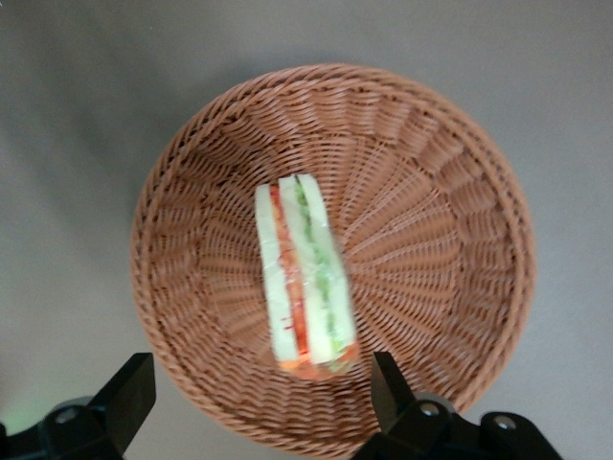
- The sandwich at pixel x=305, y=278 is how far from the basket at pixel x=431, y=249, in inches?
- The distance is about 4.9 inches.
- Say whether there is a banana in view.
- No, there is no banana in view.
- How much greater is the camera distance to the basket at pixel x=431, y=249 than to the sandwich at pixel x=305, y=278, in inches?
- 2.9 inches.
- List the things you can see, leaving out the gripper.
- a sandwich, a round wicker basket
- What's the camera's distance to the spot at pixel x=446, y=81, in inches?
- The spot at pixel x=446, y=81 sits about 11.3 inches away.
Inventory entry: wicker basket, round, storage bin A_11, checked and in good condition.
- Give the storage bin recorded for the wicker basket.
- A_11
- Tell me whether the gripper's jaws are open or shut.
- The gripper's jaws are open.
